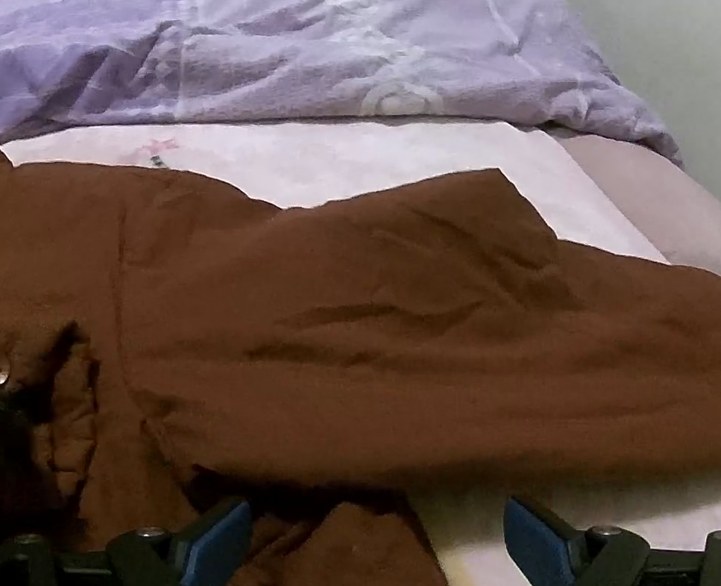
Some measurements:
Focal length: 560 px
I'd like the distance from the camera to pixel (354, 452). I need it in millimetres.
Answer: 165 mm.
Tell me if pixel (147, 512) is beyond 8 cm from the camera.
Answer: Yes.
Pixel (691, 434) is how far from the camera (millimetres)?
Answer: 203 mm.
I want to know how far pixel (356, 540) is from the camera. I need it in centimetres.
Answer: 15.4 cm.
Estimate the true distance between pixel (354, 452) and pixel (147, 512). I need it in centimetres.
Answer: 7.1 cm.
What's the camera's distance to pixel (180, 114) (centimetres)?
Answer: 44.3 cm.
